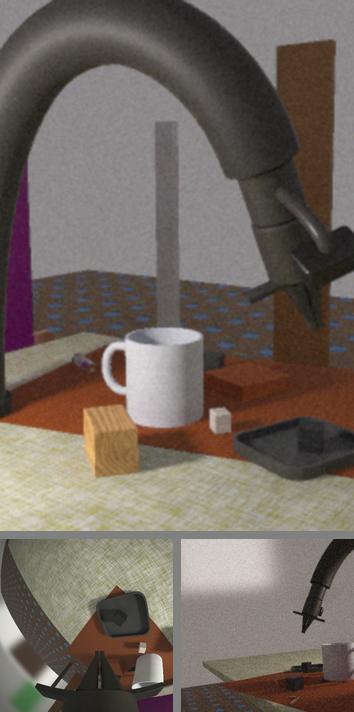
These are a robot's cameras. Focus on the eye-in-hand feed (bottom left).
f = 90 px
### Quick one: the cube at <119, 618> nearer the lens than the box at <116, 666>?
Yes

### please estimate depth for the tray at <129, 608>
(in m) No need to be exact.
Roughly 0.19 metres

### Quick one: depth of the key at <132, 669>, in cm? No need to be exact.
Roughly 28 centimetres

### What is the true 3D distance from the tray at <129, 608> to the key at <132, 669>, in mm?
Roughly 237 millimetres

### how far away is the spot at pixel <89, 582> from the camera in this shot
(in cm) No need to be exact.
Roughly 21 centimetres

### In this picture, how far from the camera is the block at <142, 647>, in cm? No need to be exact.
Roughly 20 centimetres

